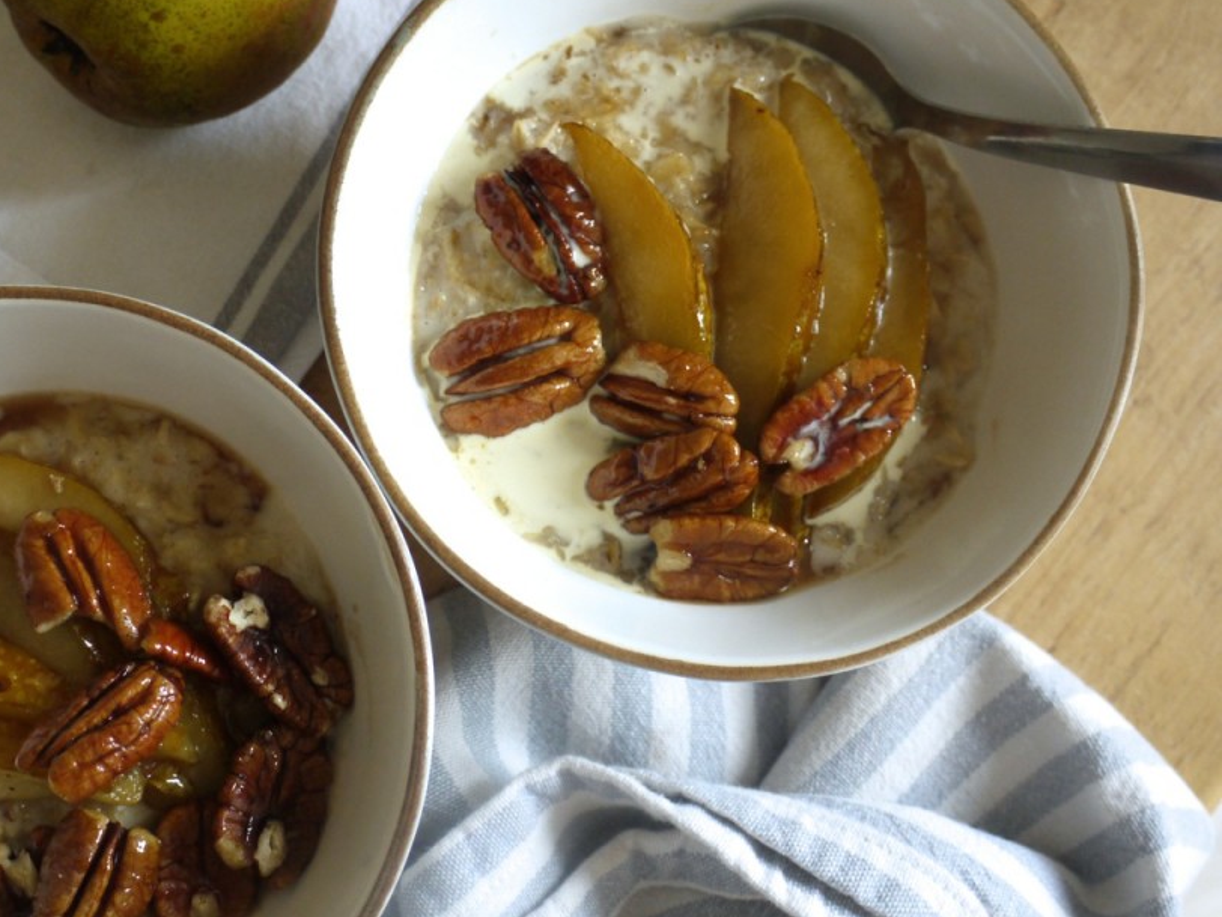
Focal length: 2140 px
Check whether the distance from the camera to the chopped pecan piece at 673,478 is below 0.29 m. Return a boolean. false
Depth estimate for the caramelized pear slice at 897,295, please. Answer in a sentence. Along the camera's viewing axis, the caramelized pear slice at 897,295 is 0.427 m out.
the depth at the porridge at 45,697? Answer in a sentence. The distance between the camera and the porridge at 45,697 comes out to 0.400 m.
